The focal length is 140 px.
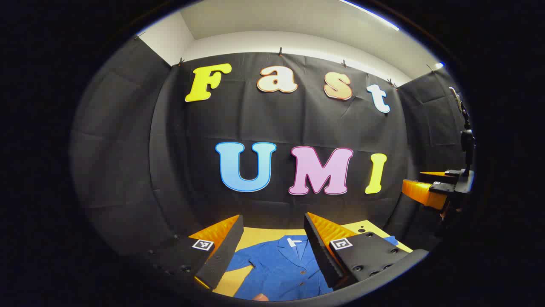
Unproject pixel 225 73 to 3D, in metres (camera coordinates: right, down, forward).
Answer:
(-0.289, -0.582, 0.651)

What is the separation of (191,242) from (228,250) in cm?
3.3

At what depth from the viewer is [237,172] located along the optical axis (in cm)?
70.2

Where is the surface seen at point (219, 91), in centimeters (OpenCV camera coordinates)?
(-31.3, -44.2, 66.5)

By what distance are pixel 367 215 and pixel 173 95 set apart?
1.62m

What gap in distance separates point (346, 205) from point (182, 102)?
1.26 metres

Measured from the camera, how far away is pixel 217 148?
2.276ft

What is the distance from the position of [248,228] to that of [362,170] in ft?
2.65

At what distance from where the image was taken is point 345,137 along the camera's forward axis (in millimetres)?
662

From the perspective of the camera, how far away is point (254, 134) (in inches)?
26.90

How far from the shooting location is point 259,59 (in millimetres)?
634

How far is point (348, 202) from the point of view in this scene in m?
0.69

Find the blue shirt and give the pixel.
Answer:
(280, 266)

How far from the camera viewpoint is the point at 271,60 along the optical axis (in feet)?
2.08

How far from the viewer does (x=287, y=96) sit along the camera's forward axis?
26.30 inches
